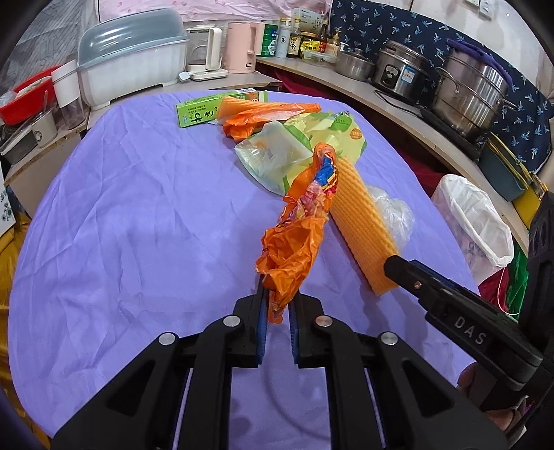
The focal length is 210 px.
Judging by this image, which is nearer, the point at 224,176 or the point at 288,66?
the point at 224,176

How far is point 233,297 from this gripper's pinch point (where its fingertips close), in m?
0.055

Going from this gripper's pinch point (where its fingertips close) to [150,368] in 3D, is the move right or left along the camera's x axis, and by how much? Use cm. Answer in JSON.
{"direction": "left", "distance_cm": 4.2}

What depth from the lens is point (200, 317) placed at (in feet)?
0.487

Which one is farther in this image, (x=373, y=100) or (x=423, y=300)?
(x=373, y=100)

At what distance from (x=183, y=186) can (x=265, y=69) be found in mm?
851

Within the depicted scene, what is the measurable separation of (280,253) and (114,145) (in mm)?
352

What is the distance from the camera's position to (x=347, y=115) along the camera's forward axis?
8.98 inches

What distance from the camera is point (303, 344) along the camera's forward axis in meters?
0.068

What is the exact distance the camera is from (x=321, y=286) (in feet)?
0.605

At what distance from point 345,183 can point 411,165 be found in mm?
528

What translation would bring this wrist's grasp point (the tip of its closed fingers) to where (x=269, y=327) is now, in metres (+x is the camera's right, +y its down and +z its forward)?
(-0.007, 0.046, 0.024)

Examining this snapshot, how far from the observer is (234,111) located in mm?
278

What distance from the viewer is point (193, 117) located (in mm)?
307

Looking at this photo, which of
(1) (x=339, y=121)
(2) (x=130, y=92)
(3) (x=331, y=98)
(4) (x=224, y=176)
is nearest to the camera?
(1) (x=339, y=121)

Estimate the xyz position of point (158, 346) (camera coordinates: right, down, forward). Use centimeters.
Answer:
(-4.1, 4.2, 5.6)

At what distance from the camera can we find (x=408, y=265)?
0.442ft

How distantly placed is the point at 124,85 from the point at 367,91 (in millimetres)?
847

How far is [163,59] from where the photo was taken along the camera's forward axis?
448mm

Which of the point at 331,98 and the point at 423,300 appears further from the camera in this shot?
the point at 331,98

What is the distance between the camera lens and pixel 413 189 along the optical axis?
32.8 centimetres

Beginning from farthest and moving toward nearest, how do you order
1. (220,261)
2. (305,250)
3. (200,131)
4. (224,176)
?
1. (200,131)
2. (224,176)
3. (220,261)
4. (305,250)

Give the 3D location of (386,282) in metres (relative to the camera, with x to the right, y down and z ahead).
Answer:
(0.096, 0.051, 0.166)

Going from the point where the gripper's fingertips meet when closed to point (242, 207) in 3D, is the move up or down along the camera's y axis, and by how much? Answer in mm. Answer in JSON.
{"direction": "up", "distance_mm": 54}

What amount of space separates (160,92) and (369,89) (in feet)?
2.525

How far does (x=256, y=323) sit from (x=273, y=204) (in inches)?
6.60

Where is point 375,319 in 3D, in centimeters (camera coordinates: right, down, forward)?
(9.1, 8.9, 17.1)
